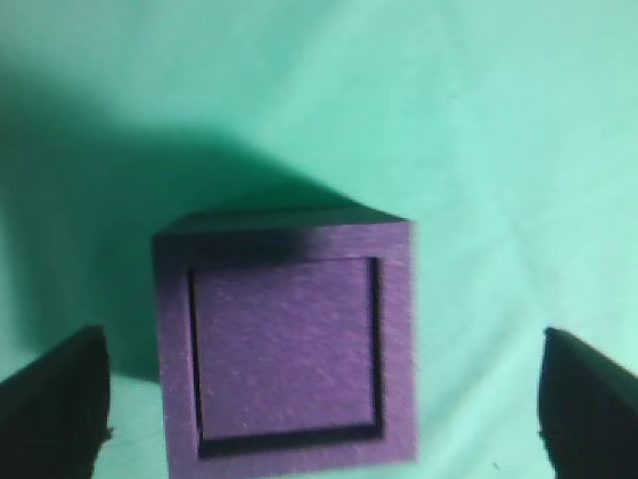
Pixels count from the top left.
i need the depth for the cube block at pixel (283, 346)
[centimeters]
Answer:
18.5 centimeters
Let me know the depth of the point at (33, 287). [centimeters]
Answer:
25.3 centimeters
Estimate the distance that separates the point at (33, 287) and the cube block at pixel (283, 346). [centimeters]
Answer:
13.4 centimeters
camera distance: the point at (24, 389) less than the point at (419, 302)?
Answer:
yep
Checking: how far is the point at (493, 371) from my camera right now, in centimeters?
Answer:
28.3 centimeters
